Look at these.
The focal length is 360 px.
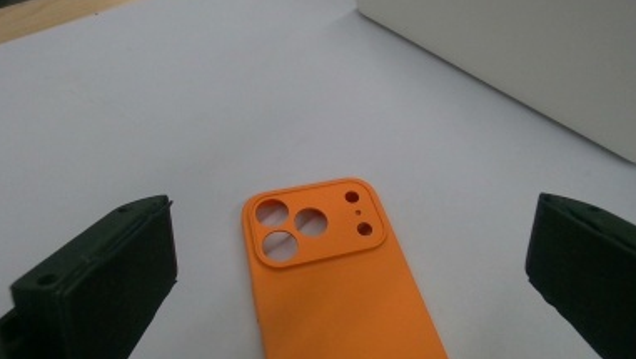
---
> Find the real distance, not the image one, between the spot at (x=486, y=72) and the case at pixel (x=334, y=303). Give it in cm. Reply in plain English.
Measured in 3D, the distance from the spot at (x=486, y=72) to the case at pixel (x=334, y=303) is 21.2 cm.
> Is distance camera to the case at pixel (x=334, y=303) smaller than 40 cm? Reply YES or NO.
YES.
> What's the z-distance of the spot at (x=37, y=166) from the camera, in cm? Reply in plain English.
The distance from the camera to the spot at (x=37, y=166) is 20.7 cm.
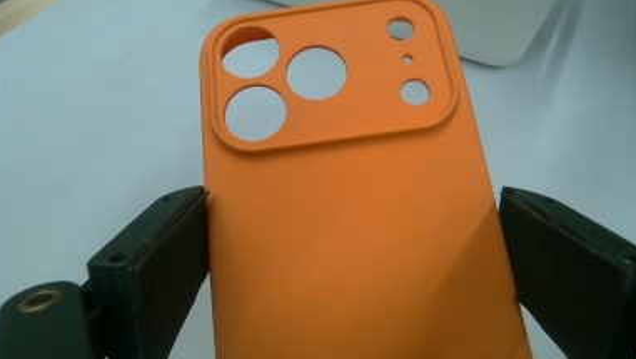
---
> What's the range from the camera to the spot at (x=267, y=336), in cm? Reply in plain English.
The camera is separated from the spot at (x=267, y=336) by 8.0 cm.
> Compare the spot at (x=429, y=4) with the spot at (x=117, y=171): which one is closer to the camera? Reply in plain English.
Depth-wise, of the spot at (x=429, y=4) and the spot at (x=117, y=171), the nearer is the spot at (x=429, y=4).
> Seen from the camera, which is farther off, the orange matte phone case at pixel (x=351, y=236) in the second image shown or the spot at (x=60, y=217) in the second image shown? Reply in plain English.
Measured from the camera, the farther of the orange matte phone case at pixel (x=351, y=236) in the second image shown and the spot at (x=60, y=217) in the second image shown is the spot at (x=60, y=217) in the second image shown.
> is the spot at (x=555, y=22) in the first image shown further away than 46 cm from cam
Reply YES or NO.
NO.
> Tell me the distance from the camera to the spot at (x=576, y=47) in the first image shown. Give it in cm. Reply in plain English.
The distance between the camera and the spot at (x=576, y=47) in the first image shown comes out to 22.4 cm.
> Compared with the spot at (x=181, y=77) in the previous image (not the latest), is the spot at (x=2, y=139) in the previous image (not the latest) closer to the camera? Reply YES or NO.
YES.
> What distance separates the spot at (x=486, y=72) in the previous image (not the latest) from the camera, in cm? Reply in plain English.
Looking through the camera, the spot at (x=486, y=72) in the previous image (not the latest) is about 27.4 cm away.
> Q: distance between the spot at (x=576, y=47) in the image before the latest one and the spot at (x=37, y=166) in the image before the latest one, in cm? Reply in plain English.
The spot at (x=37, y=166) in the image before the latest one lies at a distance from the spot at (x=576, y=47) in the image before the latest one of about 33.0 cm.
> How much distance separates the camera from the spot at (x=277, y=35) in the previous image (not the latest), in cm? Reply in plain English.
The estimated depth of the spot at (x=277, y=35) in the previous image (not the latest) from the camera is 30.3 cm.
